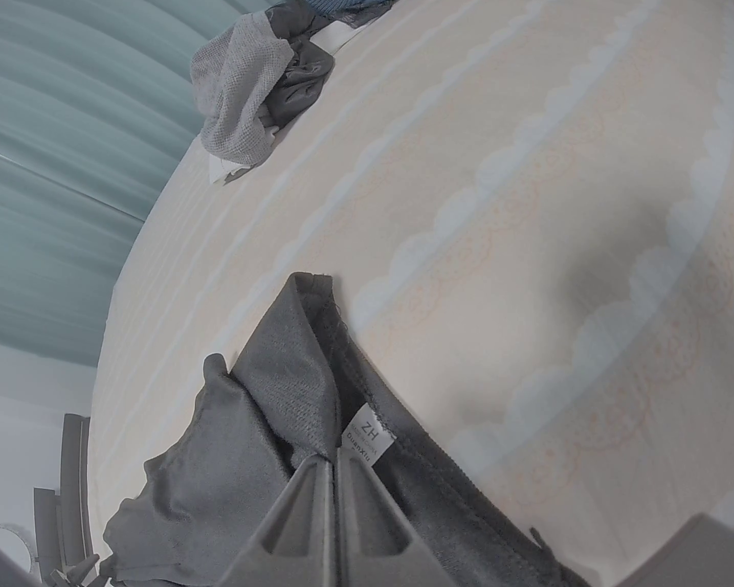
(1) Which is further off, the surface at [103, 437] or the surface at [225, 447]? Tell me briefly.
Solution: The surface at [103, 437], I'd say.
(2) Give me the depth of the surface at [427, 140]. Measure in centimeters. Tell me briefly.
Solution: It's roughly 13.9 cm from the lens.
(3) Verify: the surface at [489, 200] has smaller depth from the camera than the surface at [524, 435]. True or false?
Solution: false
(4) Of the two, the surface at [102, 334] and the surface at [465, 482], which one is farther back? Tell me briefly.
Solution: Farther: the surface at [102, 334]
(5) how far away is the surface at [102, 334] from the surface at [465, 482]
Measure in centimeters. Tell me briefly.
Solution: My estimate is 246.5 cm.
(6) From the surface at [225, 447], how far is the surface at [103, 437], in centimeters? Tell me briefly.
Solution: Roughly 65.3 cm in a straight line.
